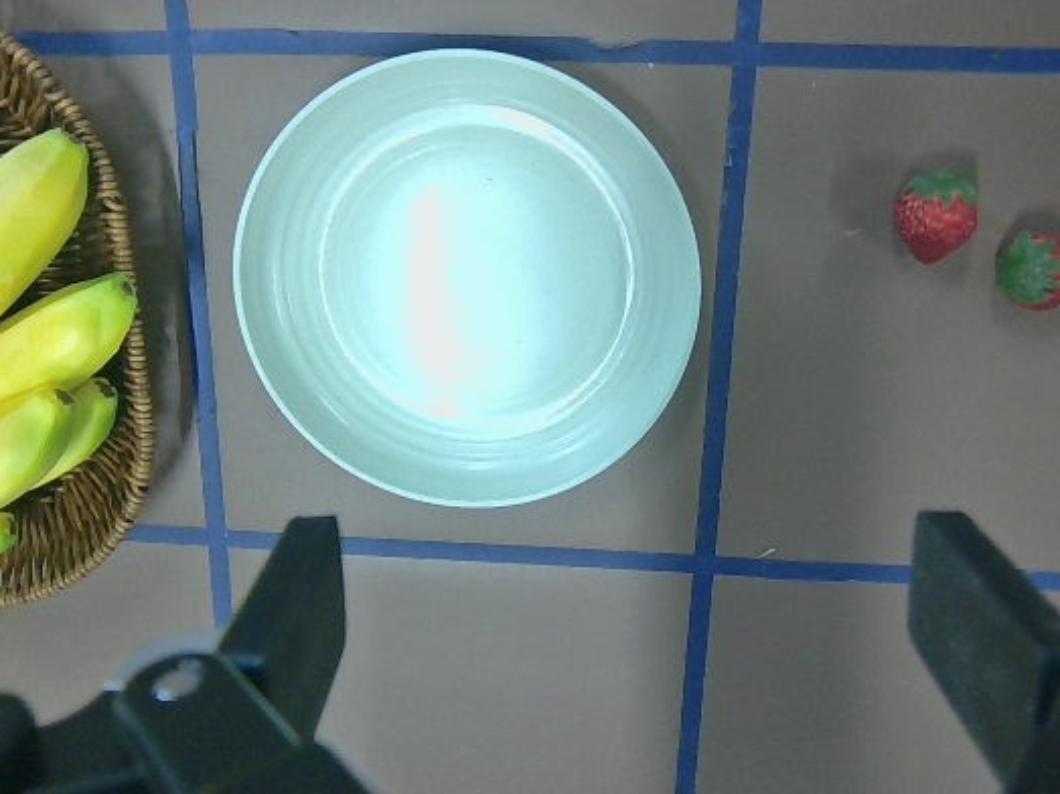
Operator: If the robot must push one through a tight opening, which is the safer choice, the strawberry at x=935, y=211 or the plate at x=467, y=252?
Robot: the strawberry
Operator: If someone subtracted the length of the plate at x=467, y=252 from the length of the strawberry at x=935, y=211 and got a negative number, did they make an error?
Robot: no
